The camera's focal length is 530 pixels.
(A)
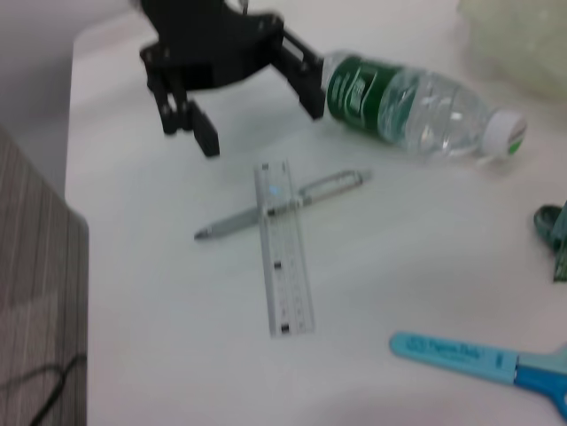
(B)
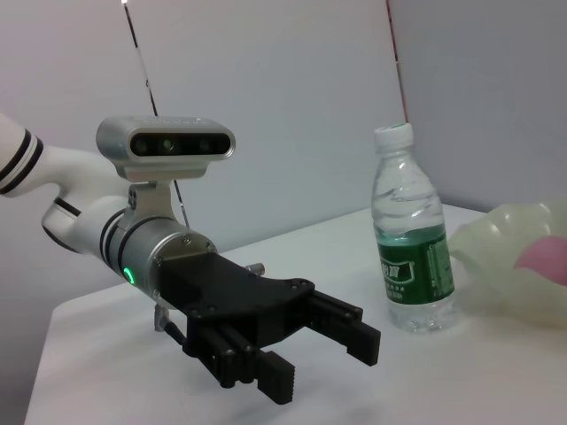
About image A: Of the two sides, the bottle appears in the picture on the right.
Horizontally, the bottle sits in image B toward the right.
